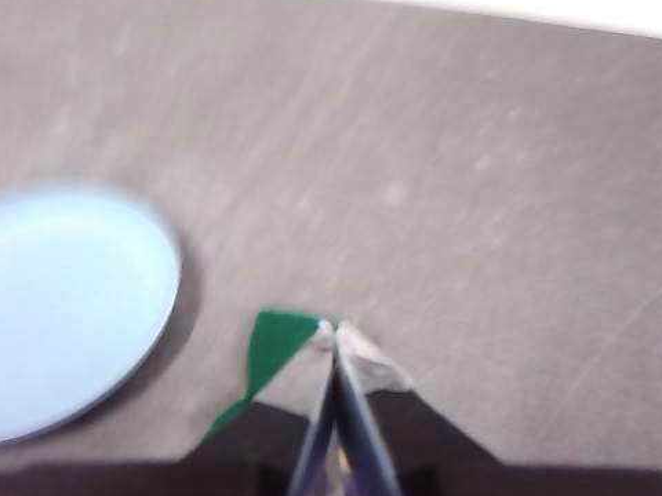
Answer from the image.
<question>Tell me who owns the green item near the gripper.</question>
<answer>The photo doesn't show who owns the green item, so I can't tell.</answer>
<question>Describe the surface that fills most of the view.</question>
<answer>It is a flat greyish-brown surface with some faint pale streaks and spots.</answer>
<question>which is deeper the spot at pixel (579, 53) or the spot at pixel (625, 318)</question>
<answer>The spot at pixel (579, 53)</answer>
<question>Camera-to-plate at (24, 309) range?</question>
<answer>42.5 centimeters</answer>
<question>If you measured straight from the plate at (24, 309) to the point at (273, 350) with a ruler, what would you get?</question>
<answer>18.2 centimeters</answer>
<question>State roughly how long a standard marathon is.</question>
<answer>A standard marathon is about 42.2 kilometres long.</answer>
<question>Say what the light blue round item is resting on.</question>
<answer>The light blue round item is resting on a greyish-brown surface.</answer>
